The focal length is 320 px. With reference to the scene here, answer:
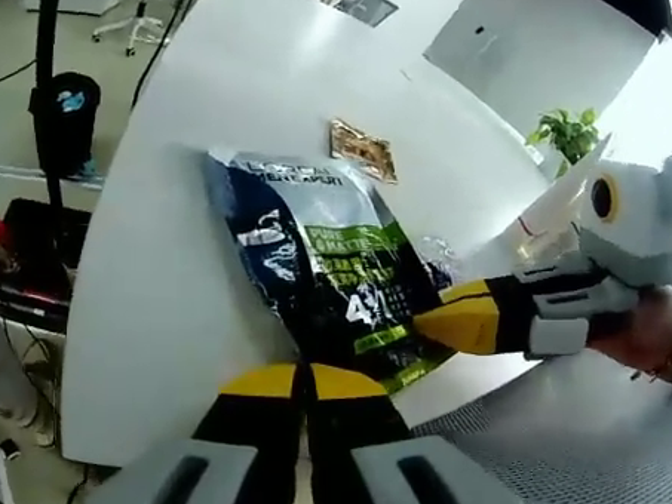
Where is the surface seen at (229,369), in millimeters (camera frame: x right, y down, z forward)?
(-41, 48, 114)

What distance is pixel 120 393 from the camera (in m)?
0.085

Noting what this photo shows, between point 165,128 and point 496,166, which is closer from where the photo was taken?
point 165,128

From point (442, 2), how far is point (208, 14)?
3109mm

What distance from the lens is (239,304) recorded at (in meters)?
0.133

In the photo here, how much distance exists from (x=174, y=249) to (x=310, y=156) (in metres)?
0.129

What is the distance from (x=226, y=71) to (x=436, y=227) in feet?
0.765

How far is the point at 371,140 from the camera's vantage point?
0.283 meters

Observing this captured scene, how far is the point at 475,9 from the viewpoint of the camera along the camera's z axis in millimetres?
2639

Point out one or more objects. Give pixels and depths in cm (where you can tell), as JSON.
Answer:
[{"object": "white bench", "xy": [203, 165], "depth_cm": 16.4}, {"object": "potted plant", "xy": [567, 135]}, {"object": "dark pouch", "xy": [330, 276], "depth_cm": 15.6}]

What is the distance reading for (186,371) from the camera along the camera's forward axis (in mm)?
104

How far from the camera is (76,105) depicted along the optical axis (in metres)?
0.682

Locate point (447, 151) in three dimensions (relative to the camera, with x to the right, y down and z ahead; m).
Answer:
(0.157, -0.134, 0.400)

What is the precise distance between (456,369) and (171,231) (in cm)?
18.2

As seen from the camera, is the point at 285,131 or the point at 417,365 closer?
the point at 417,365

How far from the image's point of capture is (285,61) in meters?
0.312

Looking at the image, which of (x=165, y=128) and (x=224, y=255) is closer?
(x=224, y=255)

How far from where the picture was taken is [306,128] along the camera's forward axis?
24.3 centimetres
